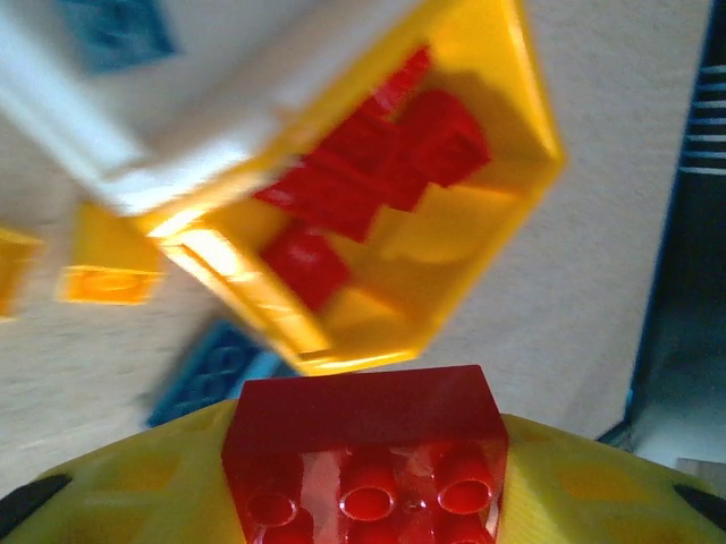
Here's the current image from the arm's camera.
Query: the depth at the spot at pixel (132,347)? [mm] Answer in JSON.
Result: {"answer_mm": 208}
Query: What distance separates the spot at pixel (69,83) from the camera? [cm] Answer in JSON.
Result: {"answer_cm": 13.6}
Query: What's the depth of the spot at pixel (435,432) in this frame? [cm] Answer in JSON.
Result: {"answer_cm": 7.3}
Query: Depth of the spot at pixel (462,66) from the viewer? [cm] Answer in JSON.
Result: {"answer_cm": 22.6}
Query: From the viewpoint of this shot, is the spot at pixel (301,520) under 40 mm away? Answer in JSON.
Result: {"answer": false}
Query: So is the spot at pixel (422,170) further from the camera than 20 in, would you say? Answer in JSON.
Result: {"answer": false}
